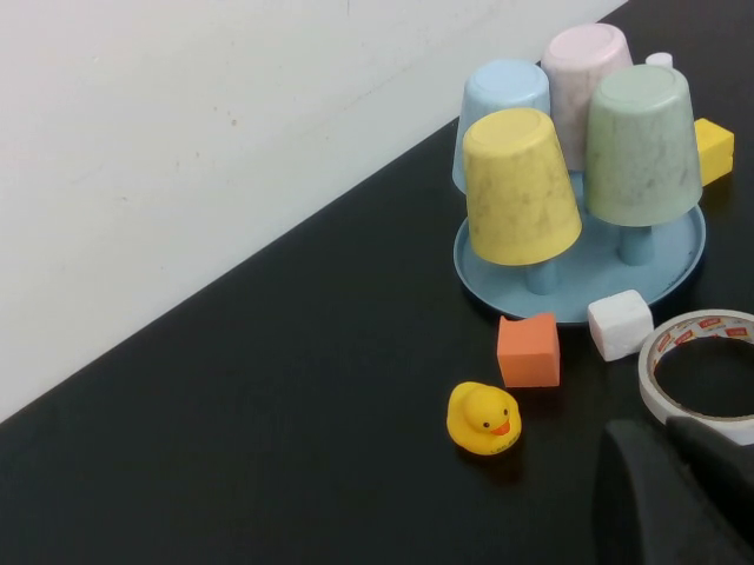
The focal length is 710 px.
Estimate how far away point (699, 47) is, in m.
0.81
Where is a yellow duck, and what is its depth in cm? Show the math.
Pixel: (483, 412)
Opposite edges: (447, 419), (520, 419)
Span in pixels = 520 - 447 = 73 px
Actual span ≈ 4.8 cm
Distance = focal length * actual span / span in pixels = 710 * 4.8 / 73 = 46.7 cm
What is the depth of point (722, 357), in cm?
49.0
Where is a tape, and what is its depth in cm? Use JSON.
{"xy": [728, 324], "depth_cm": 49.3}
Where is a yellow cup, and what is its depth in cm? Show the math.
Pixel: (524, 220)
Opposite edges: (496, 112), (533, 263)
Span in pixels = sqrt((533 - 496)^2 + (263 - 112)^2) = 155 px
Actual span ≈ 10.8 cm
Distance = focal length * actual span / span in pixels = 710 * 10.8 / 155 = 49.5 cm
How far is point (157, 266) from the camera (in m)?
0.67
